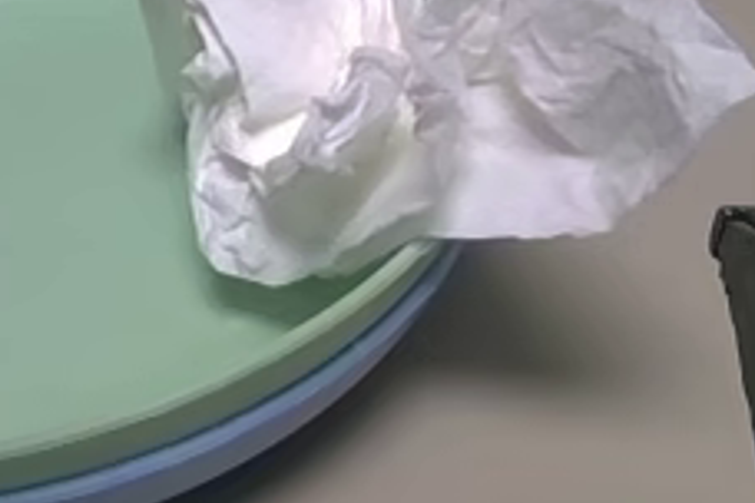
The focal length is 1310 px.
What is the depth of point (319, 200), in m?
0.171
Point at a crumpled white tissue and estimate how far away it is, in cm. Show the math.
Pixel: (438, 71)
Edges: (186, 122), (722, 31)
Span in pixels = sqrt((722 - 186)**2 + (122 - 31)**2) = 544 px
Physical span ~ 7.6 cm
Depth = focal length * physical span / span in pixels = 1310 * 7.6 / 544 = 18.3 cm
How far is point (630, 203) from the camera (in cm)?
16.3
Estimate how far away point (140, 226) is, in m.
0.239
